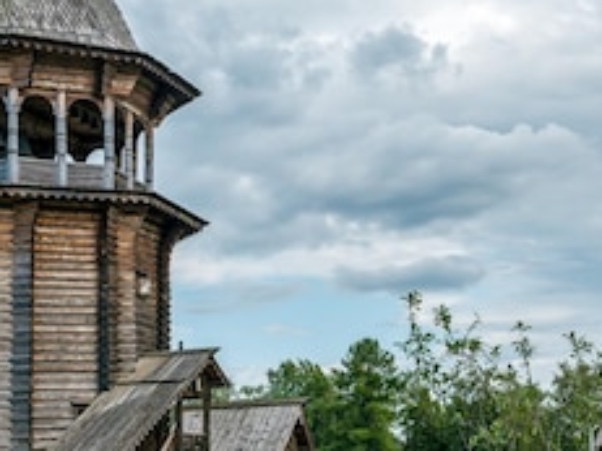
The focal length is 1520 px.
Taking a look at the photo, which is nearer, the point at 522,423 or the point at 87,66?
the point at 522,423

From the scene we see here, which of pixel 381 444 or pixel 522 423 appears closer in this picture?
pixel 522 423

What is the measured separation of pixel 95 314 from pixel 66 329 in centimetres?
77

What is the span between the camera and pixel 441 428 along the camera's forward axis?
17.2 meters

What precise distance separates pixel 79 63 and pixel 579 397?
71.0 ft

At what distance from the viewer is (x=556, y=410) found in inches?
604

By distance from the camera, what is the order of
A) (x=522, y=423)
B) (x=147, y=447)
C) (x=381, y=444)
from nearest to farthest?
(x=522, y=423)
(x=147, y=447)
(x=381, y=444)

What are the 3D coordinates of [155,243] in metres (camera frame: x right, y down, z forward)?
(-3.60, 0.45, 37.45)

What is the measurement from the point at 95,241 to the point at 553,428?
2059 cm

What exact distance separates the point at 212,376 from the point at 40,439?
4120 mm

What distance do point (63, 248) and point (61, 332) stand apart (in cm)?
187

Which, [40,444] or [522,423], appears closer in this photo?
[522,423]

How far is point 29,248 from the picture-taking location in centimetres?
3385

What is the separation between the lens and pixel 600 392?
15.6 m

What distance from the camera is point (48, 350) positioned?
33930mm

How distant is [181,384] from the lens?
109 feet

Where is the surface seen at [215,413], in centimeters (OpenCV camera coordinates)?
(-218, 473, 3861)

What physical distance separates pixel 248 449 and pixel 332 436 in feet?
137

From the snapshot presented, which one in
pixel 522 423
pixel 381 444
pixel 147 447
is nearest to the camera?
pixel 522 423

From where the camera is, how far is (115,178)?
35576 millimetres

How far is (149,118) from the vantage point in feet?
123

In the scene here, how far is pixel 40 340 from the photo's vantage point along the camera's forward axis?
1335 inches

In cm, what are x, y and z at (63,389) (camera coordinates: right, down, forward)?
(-530, 366, 3401)
